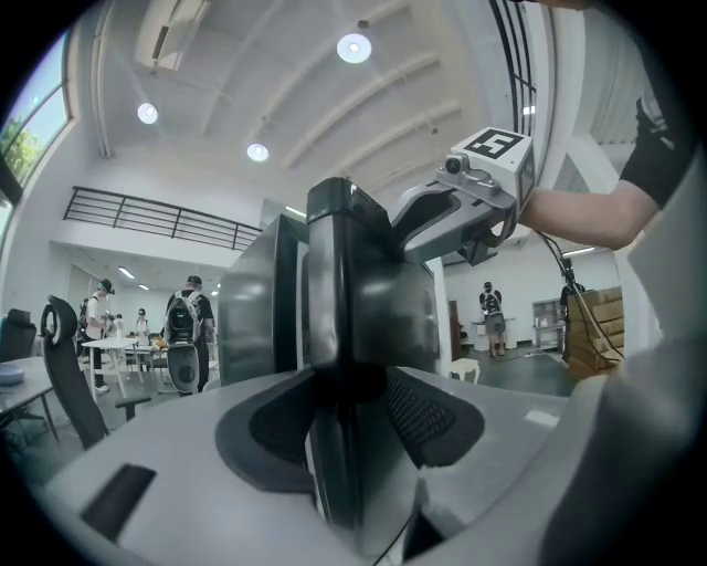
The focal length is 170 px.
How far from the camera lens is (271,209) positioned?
478.5 cm

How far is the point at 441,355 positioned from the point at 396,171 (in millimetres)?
6024

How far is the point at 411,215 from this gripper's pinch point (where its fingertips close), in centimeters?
16.2

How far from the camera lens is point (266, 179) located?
447.4 centimetres

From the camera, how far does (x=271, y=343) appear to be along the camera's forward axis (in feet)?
0.421

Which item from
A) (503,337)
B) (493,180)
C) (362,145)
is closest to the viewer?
(493,180)

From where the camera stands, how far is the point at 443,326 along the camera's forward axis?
2014 millimetres

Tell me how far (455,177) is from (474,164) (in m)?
0.030

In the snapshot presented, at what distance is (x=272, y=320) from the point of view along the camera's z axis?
0.130 m

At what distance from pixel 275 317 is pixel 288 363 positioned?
41 mm

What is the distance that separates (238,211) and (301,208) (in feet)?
7.372

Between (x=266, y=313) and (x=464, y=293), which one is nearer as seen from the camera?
(x=266, y=313)

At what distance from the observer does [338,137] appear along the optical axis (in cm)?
406.7

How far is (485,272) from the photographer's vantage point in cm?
362.7

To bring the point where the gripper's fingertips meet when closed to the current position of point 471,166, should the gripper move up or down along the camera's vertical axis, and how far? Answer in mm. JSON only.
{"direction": "up", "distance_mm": 197}

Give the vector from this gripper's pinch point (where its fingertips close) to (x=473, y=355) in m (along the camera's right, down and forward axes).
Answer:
(2.734, 1.563, 3.028)

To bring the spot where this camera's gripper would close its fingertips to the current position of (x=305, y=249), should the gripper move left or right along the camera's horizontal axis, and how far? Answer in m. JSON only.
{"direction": "left", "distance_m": 0.054}

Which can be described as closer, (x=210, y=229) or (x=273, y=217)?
(x=210, y=229)

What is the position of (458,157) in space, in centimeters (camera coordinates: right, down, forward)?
(12.7, -15.1, 15.0)

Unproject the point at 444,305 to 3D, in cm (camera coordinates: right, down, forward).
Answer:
(122.4, 28.5, 204.5)

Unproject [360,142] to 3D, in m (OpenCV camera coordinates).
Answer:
(0.257, -4.439, 4.276)

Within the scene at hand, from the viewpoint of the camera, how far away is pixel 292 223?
152 millimetres

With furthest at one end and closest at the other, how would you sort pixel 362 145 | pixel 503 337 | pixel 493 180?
pixel 362 145 → pixel 503 337 → pixel 493 180

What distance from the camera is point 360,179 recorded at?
5611 mm

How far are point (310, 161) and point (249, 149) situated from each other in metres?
2.340

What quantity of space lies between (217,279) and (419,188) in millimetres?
5405

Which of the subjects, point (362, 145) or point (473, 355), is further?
point (362, 145)
